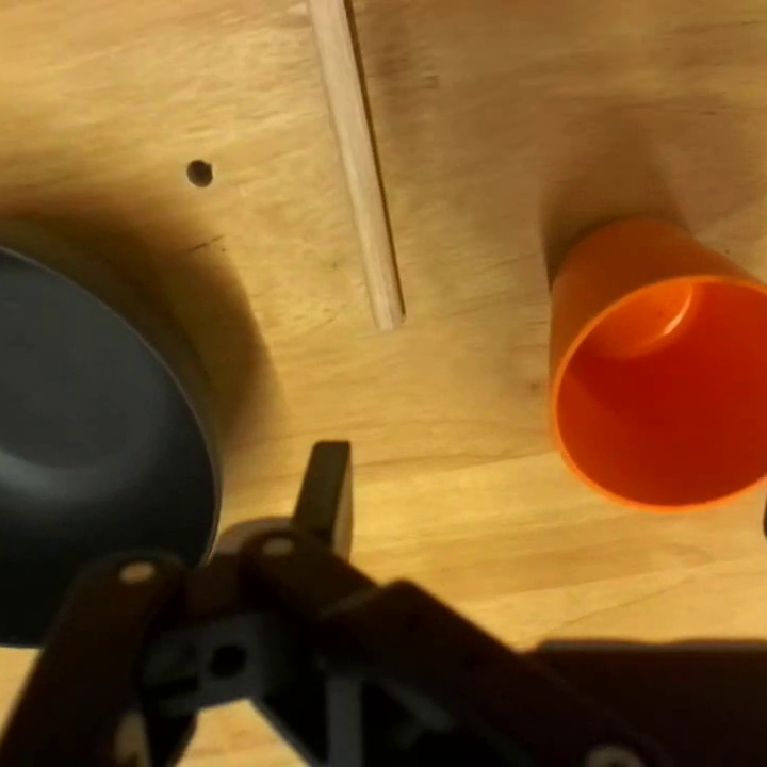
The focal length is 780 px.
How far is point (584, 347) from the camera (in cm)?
30.6
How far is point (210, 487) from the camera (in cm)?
28.8
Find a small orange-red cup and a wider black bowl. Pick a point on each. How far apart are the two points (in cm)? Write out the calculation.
Small orange-red cup: pixel (695, 394), depth ≈ 26.8 cm
Wider black bowl: pixel (44, 362), depth ≈ 31.8 cm
Offset in the image plane ≈ 24.7 cm
Depth offset = 31.8 - 26.8 = 5.0 cm
Distance = √(offset in the image plane² + depth offset²) = √(24.7² + 5.0²) = 25.2 cm
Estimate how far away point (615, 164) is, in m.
0.274
